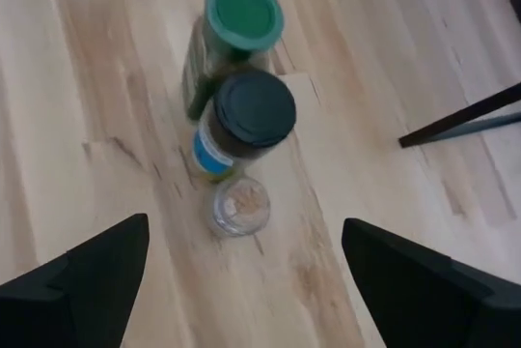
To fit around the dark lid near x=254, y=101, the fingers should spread 4.2 cm.
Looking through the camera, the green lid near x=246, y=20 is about 16.7 cm away.
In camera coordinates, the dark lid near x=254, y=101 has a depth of 15.9 cm.
